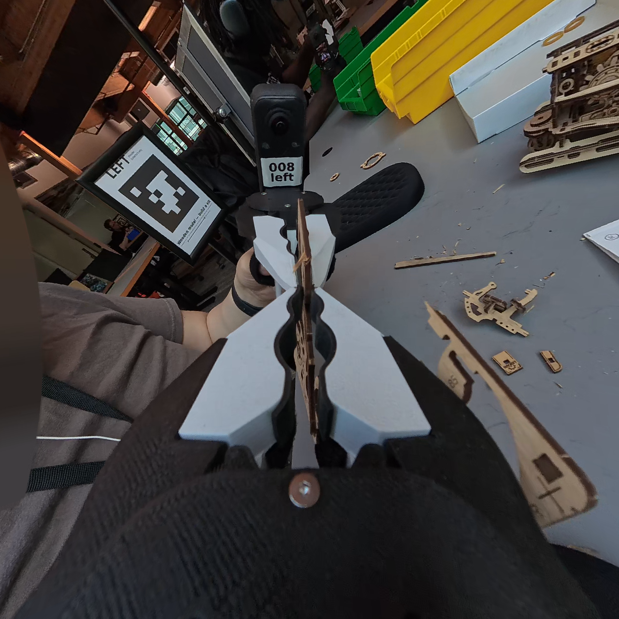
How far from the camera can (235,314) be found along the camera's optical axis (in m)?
0.387

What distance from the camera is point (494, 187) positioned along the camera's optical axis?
276 mm

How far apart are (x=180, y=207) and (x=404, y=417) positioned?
33.95 inches

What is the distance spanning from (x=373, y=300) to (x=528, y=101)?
0.922 feet

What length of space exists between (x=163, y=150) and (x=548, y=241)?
0.882 m

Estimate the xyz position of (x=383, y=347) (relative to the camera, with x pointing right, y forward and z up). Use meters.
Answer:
(0.026, 0.091, -0.013)

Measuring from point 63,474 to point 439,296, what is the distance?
354 millimetres

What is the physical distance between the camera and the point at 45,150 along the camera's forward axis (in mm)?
4541

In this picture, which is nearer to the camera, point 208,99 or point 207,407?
point 207,407

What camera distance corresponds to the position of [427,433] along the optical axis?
0.064m

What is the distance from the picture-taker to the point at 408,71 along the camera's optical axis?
408mm

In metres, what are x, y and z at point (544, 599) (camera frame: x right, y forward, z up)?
(0.035, 0.038, -0.043)

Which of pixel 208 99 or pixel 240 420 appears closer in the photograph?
pixel 240 420

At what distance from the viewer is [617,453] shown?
0.130 metres

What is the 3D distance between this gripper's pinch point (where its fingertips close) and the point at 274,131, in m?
0.157

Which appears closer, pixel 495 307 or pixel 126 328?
pixel 495 307

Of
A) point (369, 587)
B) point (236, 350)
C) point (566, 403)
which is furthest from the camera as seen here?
point (566, 403)

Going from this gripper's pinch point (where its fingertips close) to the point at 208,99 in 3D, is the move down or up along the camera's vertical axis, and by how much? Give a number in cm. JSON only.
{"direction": "up", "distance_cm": 56.8}

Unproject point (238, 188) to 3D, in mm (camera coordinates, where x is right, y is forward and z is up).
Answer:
(-331, 1210, 564)

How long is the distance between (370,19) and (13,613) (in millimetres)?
2072

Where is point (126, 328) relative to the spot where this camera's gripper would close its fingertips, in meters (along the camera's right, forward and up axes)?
(-0.240, 0.189, -0.038)

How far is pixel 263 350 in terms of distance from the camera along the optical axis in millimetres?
89

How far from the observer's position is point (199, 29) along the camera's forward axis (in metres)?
0.530

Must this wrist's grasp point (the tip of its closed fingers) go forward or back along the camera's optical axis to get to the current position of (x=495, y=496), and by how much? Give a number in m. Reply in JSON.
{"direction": "back", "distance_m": 0.101}

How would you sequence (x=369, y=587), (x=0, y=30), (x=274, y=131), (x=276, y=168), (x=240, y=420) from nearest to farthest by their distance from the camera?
(x=369, y=587)
(x=240, y=420)
(x=274, y=131)
(x=276, y=168)
(x=0, y=30)

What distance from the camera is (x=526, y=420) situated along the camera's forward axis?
0.206 ft

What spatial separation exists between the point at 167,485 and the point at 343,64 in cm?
126.4
